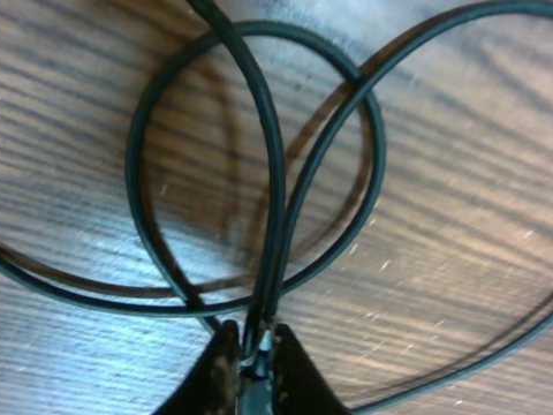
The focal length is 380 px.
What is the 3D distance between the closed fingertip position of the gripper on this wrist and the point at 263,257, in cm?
2.4

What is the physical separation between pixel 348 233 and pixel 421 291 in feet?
0.121

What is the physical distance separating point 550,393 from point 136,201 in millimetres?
182

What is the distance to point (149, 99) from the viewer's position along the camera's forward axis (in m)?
0.089

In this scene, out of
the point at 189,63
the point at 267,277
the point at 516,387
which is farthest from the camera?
the point at 516,387

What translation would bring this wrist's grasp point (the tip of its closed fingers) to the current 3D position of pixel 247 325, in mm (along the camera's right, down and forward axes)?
(-3, 0, 13)

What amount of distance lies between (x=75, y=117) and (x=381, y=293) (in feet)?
0.341

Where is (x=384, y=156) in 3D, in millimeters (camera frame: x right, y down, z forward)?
(30, -14, 105)

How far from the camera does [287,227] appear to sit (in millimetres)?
107

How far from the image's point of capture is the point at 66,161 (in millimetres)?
92

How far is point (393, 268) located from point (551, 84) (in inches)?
2.65

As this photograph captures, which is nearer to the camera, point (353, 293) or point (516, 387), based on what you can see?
point (353, 293)

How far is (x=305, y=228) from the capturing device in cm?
11.0

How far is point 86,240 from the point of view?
0.101m

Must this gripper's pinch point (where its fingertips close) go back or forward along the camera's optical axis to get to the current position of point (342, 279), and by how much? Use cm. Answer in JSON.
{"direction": "forward", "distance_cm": 2.5}

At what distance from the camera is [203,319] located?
0.117 metres

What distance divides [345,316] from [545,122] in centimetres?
8.3

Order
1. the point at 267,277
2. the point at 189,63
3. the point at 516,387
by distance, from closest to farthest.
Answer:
the point at 189,63 < the point at 267,277 < the point at 516,387

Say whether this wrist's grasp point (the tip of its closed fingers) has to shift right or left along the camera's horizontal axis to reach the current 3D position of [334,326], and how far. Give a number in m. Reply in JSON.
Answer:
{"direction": "right", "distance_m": 0.025}

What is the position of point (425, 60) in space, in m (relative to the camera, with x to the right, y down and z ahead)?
(0.038, -0.038, 0.097)

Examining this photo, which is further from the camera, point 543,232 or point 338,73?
point 543,232

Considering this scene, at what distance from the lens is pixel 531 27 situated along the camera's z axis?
0.098 metres

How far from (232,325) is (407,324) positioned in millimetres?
71

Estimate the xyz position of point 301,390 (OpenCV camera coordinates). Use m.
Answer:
(0.004, 0.031, 0.063)

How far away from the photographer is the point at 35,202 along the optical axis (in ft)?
0.310

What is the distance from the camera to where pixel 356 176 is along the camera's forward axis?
107 millimetres

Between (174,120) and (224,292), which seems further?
(224,292)
